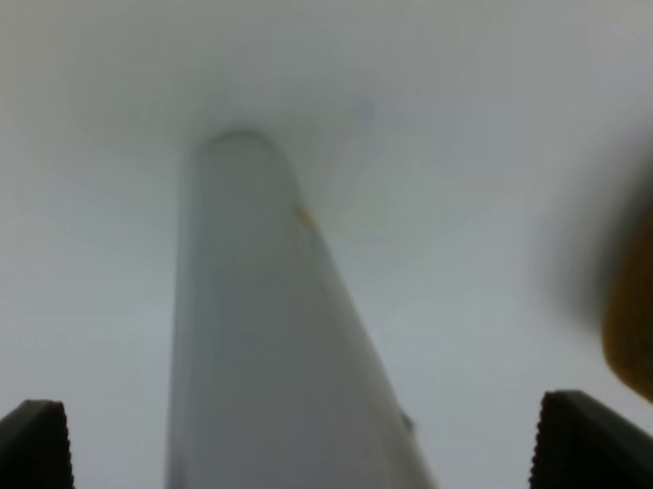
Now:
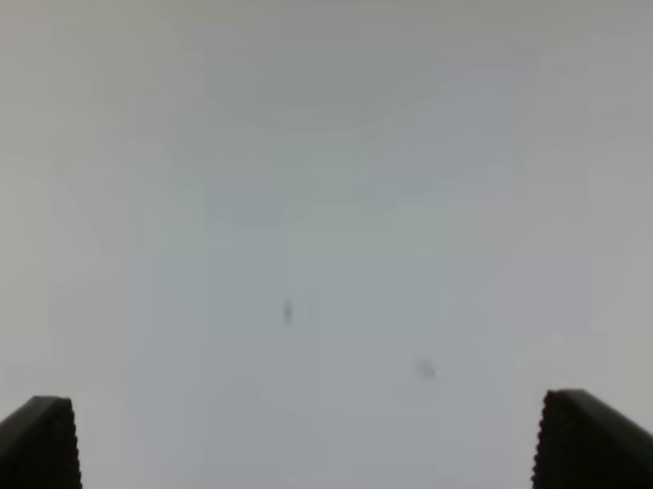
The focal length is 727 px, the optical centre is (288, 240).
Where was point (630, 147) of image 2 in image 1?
out of view
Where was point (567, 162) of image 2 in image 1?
out of view
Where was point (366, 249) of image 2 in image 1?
out of view
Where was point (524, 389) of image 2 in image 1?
[120, 225]
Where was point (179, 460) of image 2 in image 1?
out of view
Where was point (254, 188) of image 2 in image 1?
out of view
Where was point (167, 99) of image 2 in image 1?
out of view
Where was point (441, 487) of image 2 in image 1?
[12, 388]
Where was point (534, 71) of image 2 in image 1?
out of view
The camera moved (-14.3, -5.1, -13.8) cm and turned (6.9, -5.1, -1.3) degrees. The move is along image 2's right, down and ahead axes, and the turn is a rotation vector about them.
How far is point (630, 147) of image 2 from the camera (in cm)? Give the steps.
Match in image 1: out of view, so can't triangulate
Depth by eye ≈ 31.9 cm
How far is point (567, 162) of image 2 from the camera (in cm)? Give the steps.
Match in image 1: out of view, so can't triangulate
Depth by eye ≈ 32.1 cm
